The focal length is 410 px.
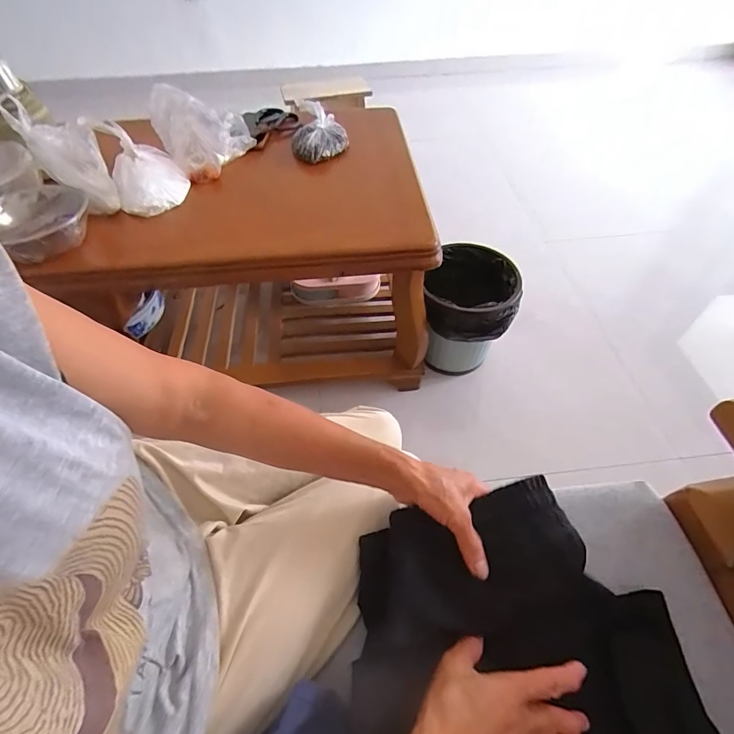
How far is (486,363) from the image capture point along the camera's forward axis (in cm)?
109.7

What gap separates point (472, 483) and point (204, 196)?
71.4 cm

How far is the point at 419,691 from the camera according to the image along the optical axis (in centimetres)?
32.5

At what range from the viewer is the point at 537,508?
14.77 inches

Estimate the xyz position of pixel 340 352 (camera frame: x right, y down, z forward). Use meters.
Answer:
(-0.067, -0.037, 1.026)

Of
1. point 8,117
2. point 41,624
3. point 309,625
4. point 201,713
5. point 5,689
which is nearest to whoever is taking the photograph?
point 5,689

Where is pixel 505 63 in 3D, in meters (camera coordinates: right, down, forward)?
(0.671, -1.472, 1.988)

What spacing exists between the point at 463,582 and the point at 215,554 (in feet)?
0.75

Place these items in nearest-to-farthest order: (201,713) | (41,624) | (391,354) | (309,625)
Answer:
(41,624) → (201,713) → (309,625) → (391,354)

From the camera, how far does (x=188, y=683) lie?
306 mm

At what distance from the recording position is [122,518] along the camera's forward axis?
249 mm

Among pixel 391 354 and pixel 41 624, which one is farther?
pixel 391 354

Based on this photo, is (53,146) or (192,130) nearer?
(53,146)

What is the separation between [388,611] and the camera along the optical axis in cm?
36.2

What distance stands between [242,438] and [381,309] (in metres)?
0.77

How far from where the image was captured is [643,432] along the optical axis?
933 millimetres

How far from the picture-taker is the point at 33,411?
0.705 ft

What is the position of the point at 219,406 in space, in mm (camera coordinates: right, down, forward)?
(-123, 33, 341)

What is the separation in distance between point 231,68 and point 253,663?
2.50m

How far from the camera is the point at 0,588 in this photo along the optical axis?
0.20 m

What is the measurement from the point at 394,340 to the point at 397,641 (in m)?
0.73

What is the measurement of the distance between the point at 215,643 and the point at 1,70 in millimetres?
961

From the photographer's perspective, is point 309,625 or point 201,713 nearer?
point 201,713
